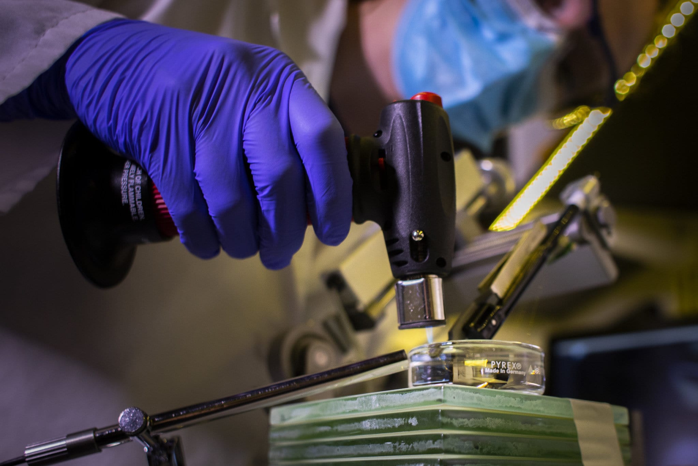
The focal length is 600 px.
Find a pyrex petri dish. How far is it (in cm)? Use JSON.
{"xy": [479, 365], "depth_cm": 26.1}
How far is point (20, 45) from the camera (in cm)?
30.3
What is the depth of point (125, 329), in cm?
36.0
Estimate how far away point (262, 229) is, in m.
0.313
